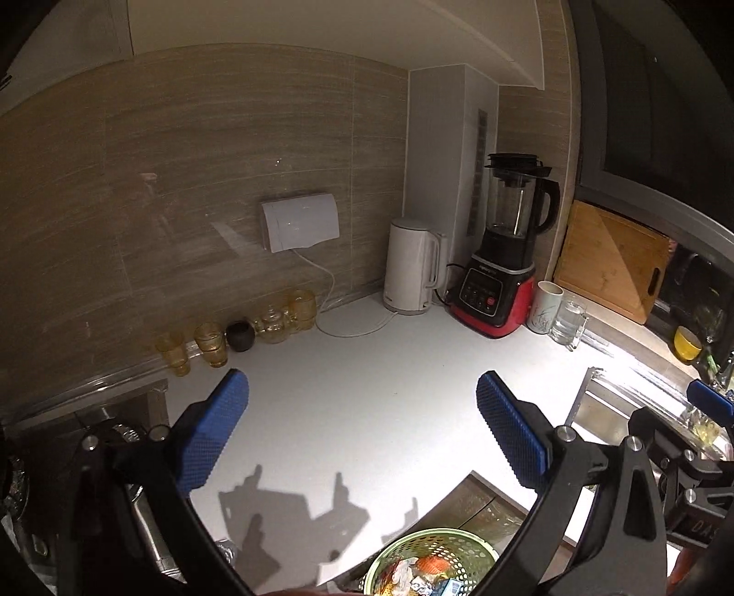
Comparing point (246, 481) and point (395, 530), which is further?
point (246, 481)

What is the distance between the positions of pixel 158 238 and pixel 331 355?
47.2 centimetres

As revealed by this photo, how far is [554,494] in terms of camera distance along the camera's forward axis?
4.5 centimetres

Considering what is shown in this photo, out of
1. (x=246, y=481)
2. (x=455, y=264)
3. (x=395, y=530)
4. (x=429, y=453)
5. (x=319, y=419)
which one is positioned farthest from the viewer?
(x=455, y=264)

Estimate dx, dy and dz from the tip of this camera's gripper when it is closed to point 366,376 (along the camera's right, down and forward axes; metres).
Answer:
(0.010, 0.132, 0.461)

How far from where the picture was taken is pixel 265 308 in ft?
2.24

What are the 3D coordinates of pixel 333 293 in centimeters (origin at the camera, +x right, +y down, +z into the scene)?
(-8.3, -1.6, 83.9)

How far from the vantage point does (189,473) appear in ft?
0.20

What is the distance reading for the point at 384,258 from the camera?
36.06 inches

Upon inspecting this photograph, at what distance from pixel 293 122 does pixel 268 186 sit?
0.16 m

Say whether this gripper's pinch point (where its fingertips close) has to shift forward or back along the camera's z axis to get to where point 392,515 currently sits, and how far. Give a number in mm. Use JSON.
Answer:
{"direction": "forward", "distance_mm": 195}

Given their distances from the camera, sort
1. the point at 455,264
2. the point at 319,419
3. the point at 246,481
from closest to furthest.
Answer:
the point at 246,481 → the point at 319,419 → the point at 455,264

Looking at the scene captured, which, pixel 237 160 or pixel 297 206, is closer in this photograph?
pixel 237 160

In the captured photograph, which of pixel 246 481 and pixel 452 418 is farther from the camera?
pixel 452 418

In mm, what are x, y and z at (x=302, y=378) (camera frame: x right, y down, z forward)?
(-128, 171, 582)

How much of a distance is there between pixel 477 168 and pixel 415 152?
19.1 cm

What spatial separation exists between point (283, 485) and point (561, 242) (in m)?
1.00

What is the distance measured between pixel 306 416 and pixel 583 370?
704 millimetres

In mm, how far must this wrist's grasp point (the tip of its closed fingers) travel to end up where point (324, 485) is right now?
356

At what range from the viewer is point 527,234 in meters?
0.61

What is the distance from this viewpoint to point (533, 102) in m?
0.57

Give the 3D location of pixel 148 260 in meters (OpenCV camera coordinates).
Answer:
(-0.449, -0.081, 0.467)

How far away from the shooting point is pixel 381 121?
2.239 ft

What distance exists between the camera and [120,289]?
442 millimetres

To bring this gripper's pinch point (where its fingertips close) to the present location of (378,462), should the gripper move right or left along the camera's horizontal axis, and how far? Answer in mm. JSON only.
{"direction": "right", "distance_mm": 28}

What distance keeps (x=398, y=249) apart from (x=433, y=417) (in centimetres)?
44.0

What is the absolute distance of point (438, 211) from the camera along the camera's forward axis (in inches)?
30.41
